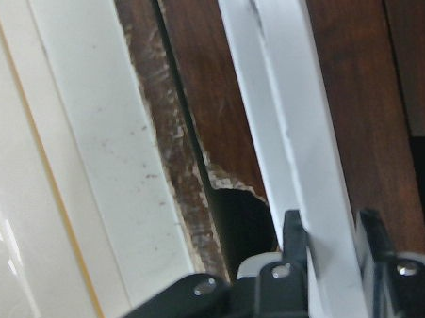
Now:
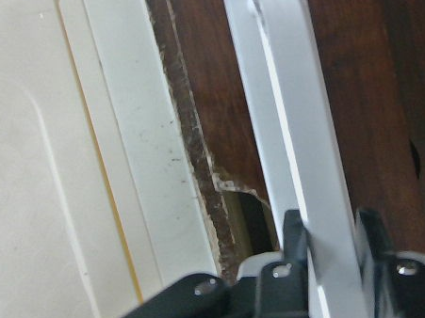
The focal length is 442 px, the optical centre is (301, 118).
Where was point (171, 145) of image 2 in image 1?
[144, 157]
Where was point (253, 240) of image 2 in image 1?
hidden
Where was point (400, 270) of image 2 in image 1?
on the gripper
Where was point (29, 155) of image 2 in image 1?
out of view
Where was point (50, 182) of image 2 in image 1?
out of view
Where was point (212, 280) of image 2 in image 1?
on the gripper
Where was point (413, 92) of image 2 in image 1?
out of view
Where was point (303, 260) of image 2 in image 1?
on the gripper
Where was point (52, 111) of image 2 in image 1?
out of view
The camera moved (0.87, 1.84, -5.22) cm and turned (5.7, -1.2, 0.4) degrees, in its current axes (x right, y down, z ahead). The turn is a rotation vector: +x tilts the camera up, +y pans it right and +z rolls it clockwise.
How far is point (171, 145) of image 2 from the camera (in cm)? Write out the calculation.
Match in image 1: (144, 157)
Lens distortion: small
Corrected for the turn = (144, 157) rotated by (-5.7, 1.2, -0.4) degrees = (153, 202)
Shift in y = 202 - 145 = 57 px
Pixels from centre = 202 - 118 = 84 px
Depth = (focal length * move down - pixels from centre * move ahead) / shift = (442 * 1.84 - 84 * (-5.22)) / 57 = (813.28 - (-438.48)) / 57 = 1251.76 / 57 = 22.0 cm
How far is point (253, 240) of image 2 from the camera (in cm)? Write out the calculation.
Match in image 1: hidden, so can't triangulate
Estimated depth ~ 21.7 cm
